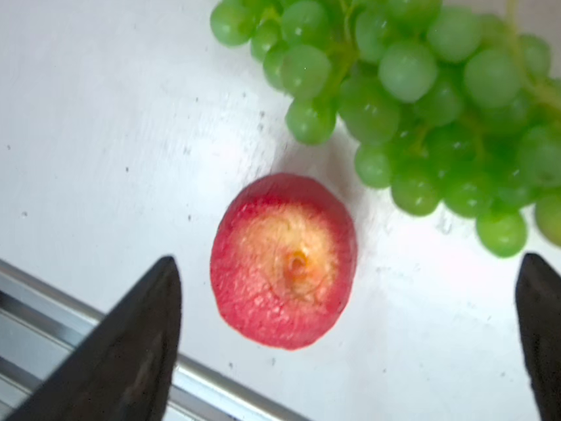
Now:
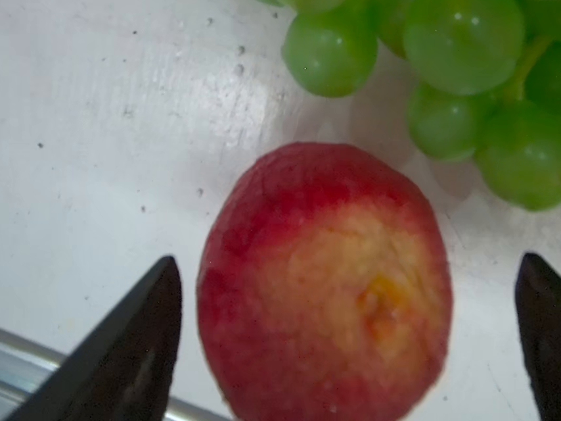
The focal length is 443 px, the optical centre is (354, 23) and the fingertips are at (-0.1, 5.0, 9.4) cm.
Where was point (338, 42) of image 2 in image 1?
[314, 115]
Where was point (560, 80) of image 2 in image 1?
[443, 145]
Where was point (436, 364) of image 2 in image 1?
[333, 308]
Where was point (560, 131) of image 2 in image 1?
[435, 172]
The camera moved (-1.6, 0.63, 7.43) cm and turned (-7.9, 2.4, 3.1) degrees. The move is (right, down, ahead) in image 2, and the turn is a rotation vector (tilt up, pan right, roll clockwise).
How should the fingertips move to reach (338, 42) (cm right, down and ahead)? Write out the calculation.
Match in image 1: (314, 115)
Lens distortion: small
With the camera's turn undone = (314, 115) rotated by (7.9, -2.4, -3.1) degrees = (299, 55)
Parallax in x = 299 - 338 = -39 px
Pixels from centre = 299 - 354 = -55 px
Depth = (focal length * move right - pixels from centre * move ahead) / parallax = (443 * (-1.6) - (-55) * 7.43) / (-39) = (-708.8 - (-408.65)) / (-39) = -300.15 / (-39) = 7.7 cm
Right of the camera = (x - centre x) * depth / focal length = (338 - 354) * 7.7 / 443 = -0.3 cm
Down from the camera = (y - centre y) * depth / focal length = (42 - 23) * 7.7 / 443 = 0.3 cm
From the fingertips = (right, down, depth) - fingertips = (-0.3, 0.3, 7.7) - (-0.1, 5.0, 9.4) = (-0.2, -4.7, -1.7) cm
Would closing now pinch that exact spot? no
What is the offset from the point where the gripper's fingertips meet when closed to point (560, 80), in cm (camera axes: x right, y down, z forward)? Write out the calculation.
Match in image 1: (443, 145)
Lens distortion: small
With the camera's turn undone = (443, 145) rotated by (7.9, -2.4, -3.1) degrees = (426, 76)
Parallax in x = 426 - 560 = -134 px
Pixels from centre = 426 - 354 = 72 px
Depth = (focal length * move right - pixels from centre * move ahead) / parallax = (443 * (-1.6) - 72 * 7.43) / (-134) = (-708.8 - 534.96) / (-134) = -1243.76 / (-134) = 9.3 cm
Right of the camera = (x - centre x) * depth / focal length = (560 - 354) * 9.3 / 443 = 4.3 cm
Down from the camera = (y - centre y) * depth / focal length = (80 - 23) * 9.3 / 443 = 1.2 cm
From the fingertips = (right, down, depth) - fingertips = (4.3, 1.2, 9.3) - (-0.1, 5.0, 9.4) = (4.4, -3.8, -0.1) cm
Would closing now pinch that exact spot? no
